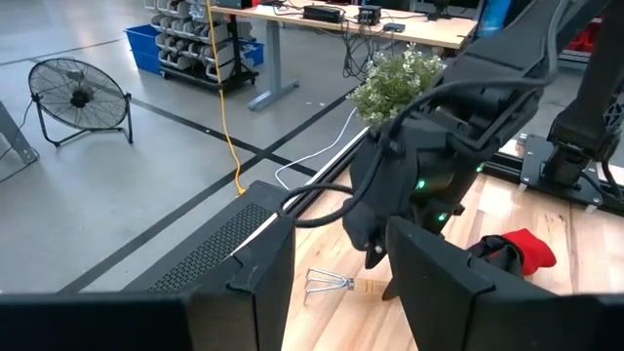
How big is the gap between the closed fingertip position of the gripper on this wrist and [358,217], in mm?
190

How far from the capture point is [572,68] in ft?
11.938

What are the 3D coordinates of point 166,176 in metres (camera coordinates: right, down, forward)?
(-0.945, -0.009, 2.003)

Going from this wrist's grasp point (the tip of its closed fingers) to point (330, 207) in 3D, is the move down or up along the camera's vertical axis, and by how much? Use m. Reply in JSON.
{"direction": "down", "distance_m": 0.031}

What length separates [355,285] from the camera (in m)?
0.403

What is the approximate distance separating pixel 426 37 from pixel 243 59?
187.1 centimetres

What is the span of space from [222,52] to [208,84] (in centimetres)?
32.9

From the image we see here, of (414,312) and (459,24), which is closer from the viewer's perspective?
(414,312)

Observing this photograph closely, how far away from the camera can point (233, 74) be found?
299.6cm

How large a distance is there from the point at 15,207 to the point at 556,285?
2404 millimetres

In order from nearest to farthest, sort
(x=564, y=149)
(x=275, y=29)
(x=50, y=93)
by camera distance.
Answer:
(x=564, y=149) → (x=50, y=93) → (x=275, y=29)

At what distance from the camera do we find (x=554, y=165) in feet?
1.867

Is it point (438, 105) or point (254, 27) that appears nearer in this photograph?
point (438, 105)

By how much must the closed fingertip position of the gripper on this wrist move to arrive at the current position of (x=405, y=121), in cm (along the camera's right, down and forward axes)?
(6.0, -6.3, 13.4)

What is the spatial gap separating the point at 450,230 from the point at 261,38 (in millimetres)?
3692

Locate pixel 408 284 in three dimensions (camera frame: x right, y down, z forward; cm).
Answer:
(2.6, 2.9, 8.7)

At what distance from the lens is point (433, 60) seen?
0.538 metres

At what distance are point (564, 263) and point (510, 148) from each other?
1.033ft

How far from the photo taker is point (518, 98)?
0.797ft

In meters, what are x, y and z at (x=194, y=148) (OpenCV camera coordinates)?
(-0.866, -0.214, 2.272)

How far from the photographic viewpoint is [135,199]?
182.6 centimetres

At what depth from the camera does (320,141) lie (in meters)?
2.375

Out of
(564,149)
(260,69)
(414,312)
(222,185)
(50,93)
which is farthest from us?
(260,69)

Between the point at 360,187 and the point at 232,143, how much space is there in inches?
85.76

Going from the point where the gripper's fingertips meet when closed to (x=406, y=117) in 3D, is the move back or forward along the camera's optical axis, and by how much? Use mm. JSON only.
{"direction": "forward", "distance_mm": 139}

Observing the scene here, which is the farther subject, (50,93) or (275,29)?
(275,29)

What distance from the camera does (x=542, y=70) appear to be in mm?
247
